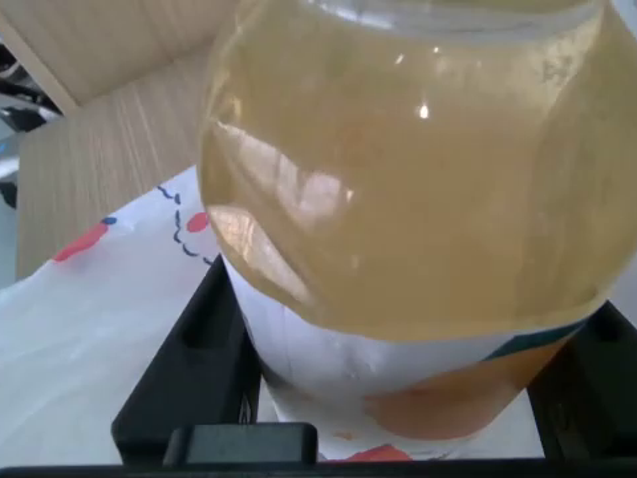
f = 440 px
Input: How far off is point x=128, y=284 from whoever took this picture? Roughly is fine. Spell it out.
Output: one hundred seventy-three millimetres
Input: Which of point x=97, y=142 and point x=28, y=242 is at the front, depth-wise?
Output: point x=28, y=242
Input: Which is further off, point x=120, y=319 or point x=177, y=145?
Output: point x=177, y=145
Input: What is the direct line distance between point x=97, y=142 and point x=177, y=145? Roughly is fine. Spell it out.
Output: one hundred millimetres
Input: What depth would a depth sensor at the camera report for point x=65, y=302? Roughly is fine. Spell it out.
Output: one hundred sixty-three millimetres
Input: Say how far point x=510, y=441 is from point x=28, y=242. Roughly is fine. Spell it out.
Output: three hundred sixty-eight millimetres
